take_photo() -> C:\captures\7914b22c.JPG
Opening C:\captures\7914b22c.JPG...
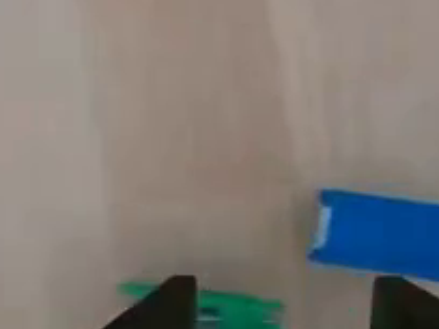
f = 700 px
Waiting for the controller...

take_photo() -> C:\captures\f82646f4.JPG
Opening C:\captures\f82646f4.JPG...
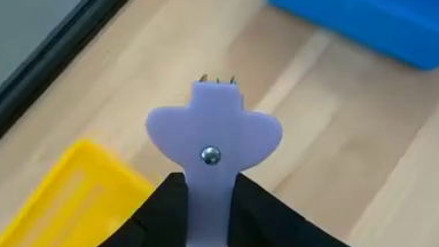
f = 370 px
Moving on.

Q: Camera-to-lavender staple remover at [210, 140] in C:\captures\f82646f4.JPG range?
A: About 95 millimetres
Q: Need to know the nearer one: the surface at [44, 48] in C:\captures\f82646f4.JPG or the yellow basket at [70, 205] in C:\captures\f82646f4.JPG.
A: The yellow basket at [70, 205] in C:\captures\f82646f4.JPG
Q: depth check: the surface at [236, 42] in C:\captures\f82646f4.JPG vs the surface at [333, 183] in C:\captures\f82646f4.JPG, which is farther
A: The surface at [236, 42] in C:\captures\f82646f4.JPG
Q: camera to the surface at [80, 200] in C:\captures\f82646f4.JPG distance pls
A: About 231 millimetres
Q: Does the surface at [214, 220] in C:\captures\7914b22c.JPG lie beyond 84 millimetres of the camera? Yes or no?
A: Yes
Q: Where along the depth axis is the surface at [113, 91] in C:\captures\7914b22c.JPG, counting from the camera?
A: About 178 millimetres
